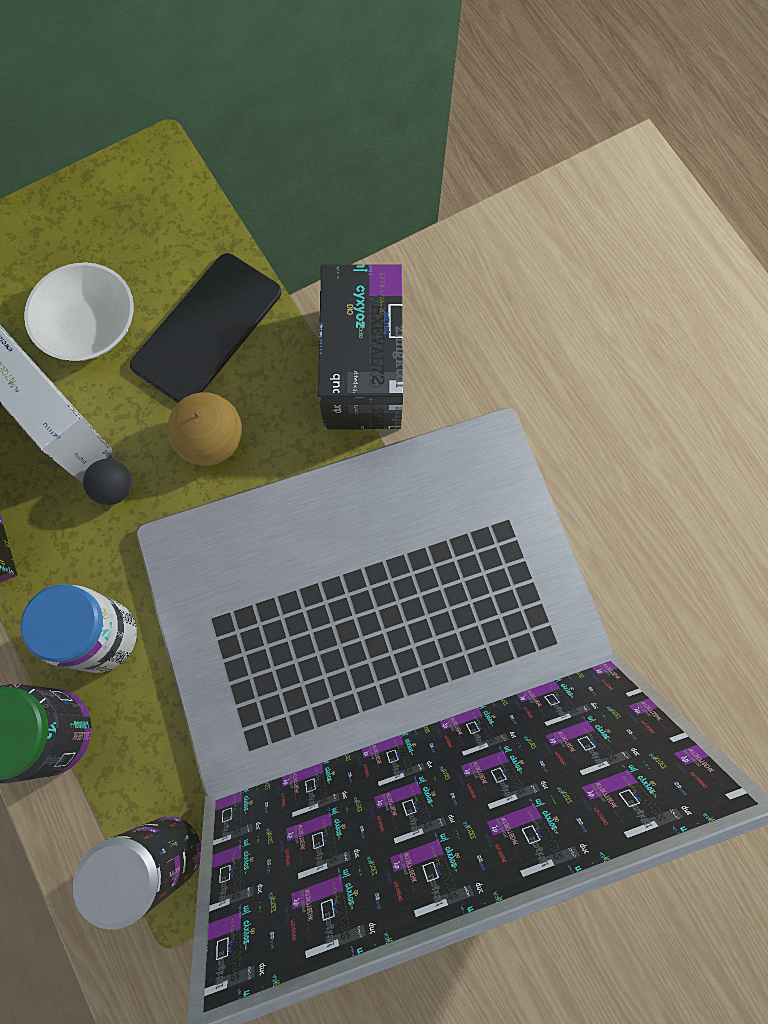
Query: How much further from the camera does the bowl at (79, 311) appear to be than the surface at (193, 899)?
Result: 0.125 m
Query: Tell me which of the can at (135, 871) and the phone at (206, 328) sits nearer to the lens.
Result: The can
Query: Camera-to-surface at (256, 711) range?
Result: 0.644 m
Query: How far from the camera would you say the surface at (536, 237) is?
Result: 0.772 m
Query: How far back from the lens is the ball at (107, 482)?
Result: 0.667 m
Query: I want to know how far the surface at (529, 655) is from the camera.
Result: 0.657 m
